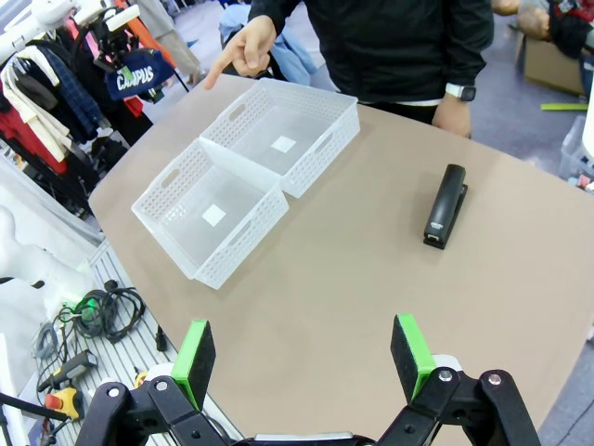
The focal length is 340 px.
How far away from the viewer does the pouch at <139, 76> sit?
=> 64.7 cm.
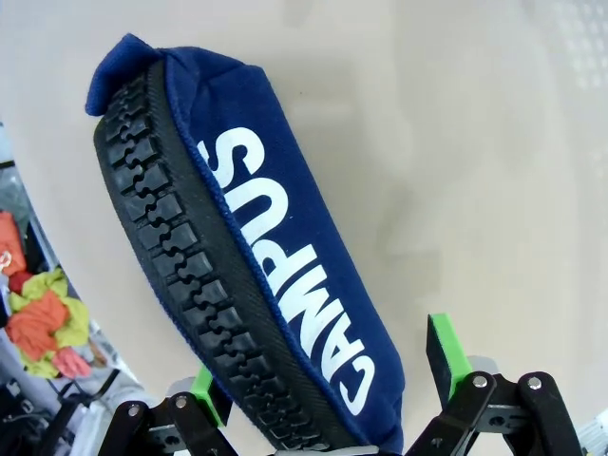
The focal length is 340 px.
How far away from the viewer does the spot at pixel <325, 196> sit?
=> 17.1 cm.
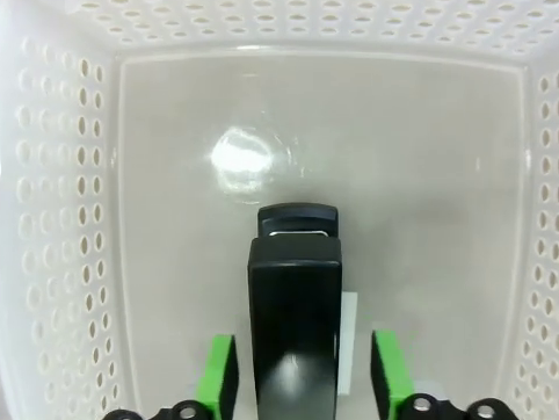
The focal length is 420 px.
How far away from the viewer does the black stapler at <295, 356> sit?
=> 12.4 cm.
